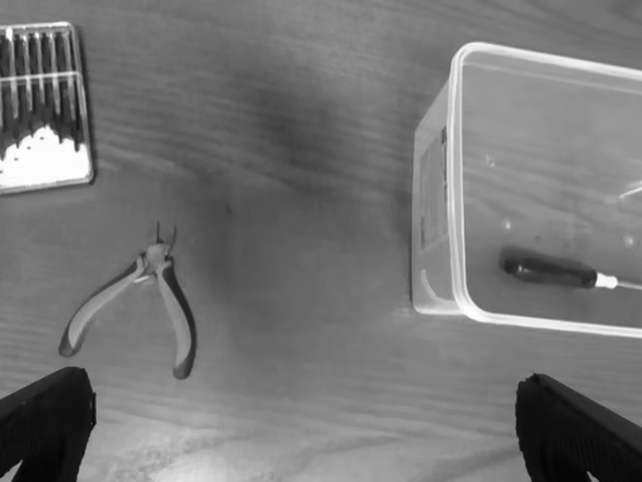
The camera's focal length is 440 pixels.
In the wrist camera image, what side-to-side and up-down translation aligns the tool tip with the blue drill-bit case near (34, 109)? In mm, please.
205 to the left / 19 up

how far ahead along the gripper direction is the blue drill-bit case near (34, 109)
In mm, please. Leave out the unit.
263

